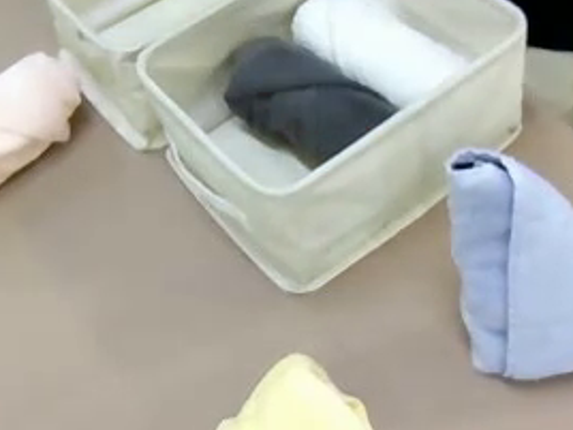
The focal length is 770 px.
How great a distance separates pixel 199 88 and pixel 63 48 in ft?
0.730

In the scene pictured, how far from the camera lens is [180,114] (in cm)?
61.6

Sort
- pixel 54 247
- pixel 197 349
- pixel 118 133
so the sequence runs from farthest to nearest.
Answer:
1. pixel 118 133
2. pixel 54 247
3. pixel 197 349

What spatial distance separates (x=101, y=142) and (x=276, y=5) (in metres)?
0.230

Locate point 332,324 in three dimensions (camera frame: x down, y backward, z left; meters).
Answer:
(0.089, -0.638, -0.039)

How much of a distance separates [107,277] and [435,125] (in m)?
0.319

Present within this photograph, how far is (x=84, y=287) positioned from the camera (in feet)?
2.257

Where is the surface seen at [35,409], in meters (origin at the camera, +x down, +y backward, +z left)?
(0.166, -0.621, 0.211)

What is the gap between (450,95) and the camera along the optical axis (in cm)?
59.1

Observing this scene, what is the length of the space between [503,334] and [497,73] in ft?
0.694

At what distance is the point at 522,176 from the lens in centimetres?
48.7

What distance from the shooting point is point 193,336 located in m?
0.647

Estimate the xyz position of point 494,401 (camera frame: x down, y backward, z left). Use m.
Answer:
(0.142, -0.583, -0.166)

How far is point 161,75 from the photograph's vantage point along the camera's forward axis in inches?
26.82

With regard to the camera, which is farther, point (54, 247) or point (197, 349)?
point (54, 247)

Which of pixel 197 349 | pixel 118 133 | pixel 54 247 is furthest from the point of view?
pixel 118 133

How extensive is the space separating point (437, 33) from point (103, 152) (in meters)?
0.356

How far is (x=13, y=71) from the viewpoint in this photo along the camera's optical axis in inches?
29.90

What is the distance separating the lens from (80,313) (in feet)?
2.205

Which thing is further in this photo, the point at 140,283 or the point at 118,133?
the point at 118,133

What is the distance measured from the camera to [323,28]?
0.735m

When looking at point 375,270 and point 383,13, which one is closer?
point 375,270

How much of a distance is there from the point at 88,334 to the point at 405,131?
1.052 feet
